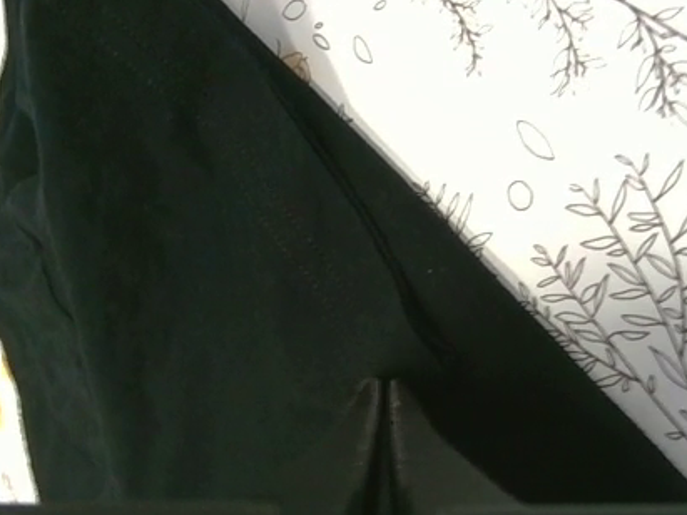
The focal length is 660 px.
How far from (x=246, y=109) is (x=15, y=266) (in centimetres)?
19.2

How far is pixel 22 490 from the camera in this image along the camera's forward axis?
392 millimetres

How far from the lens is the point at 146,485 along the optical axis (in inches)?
8.51

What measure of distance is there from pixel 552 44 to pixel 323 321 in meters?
0.084

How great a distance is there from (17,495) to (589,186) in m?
0.404

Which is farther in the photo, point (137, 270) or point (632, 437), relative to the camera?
point (137, 270)

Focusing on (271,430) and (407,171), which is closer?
(407,171)

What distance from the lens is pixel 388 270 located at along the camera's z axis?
0.152 metres

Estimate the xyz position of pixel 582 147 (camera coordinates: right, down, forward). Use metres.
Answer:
(0.045, -0.021, 0.123)

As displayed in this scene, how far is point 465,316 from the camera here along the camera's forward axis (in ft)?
0.459

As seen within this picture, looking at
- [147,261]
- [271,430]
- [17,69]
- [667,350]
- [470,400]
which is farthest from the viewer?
[17,69]

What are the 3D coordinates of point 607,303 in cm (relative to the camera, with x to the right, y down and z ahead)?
(5.0, 0.9, 12.0)

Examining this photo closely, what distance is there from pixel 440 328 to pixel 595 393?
0.122 feet

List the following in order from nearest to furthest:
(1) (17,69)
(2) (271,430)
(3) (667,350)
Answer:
1. (3) (667,350)
2. (2) (271,430)
3. (1) (17,69)

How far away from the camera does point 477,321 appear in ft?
0.451

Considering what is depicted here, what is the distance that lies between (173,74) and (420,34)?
8.6 cm

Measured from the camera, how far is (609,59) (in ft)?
0.389

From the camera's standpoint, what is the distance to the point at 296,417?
0.177 m

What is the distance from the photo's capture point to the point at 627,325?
4.60 inches

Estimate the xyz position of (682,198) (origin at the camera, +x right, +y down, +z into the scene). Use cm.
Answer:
(5.8, -1.0, 10.9)

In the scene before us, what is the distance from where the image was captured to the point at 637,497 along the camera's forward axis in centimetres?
11.3

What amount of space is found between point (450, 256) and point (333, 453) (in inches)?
2.37

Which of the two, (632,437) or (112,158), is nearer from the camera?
(632,437)
